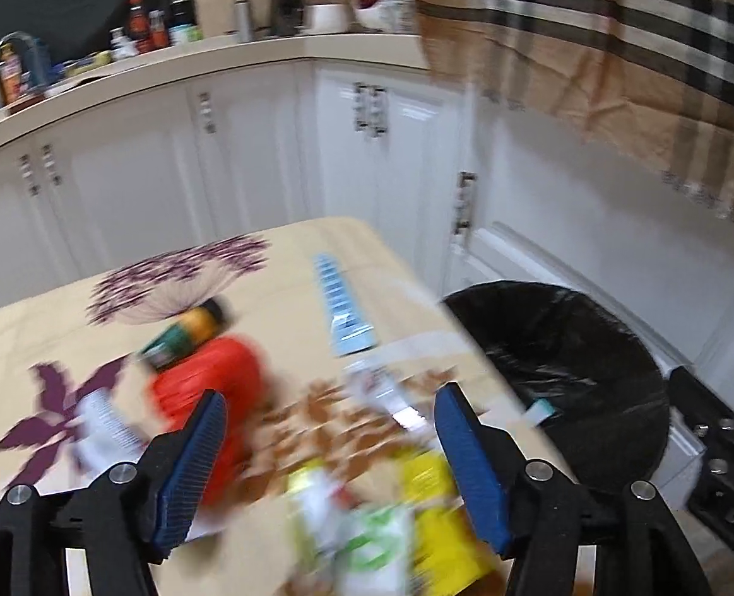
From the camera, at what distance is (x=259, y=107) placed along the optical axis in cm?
94.1

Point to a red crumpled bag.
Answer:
(211, 385)

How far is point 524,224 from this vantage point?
0.565m

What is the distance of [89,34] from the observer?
91.0cm

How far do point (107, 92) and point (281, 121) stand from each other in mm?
492

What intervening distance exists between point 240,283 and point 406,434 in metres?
0.187

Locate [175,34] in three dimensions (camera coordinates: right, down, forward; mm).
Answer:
(-714, -1031, 1104)

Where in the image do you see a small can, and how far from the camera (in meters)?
[192,332], 0.233 meters

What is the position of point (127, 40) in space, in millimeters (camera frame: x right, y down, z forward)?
(-872, -986, 1006)

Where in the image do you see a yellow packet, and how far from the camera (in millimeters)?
(441, 537), 133 millimeters

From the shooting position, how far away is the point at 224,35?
116.7 centimetres

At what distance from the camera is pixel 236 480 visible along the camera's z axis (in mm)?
174

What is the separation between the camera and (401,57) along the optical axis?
0.609 meters

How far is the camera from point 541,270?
0.564m

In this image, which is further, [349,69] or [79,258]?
[79,258]

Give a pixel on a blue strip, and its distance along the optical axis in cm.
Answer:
(343, 309), 26.0 cm

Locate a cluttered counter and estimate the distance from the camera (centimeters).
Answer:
(72, 64), 91.3 centimeters

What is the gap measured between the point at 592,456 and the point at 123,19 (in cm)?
177.4

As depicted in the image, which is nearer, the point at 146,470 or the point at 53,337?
the point at 146,470

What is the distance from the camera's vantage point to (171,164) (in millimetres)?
897

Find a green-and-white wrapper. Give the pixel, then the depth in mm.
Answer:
(368, 568), 120 mm

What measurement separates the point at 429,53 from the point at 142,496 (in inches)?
22.16

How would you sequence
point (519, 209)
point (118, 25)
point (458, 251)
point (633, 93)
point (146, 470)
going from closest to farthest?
point (146, 470) < point (633, 93) < point (519, 209) < point (458, 251) < point (118, 25)
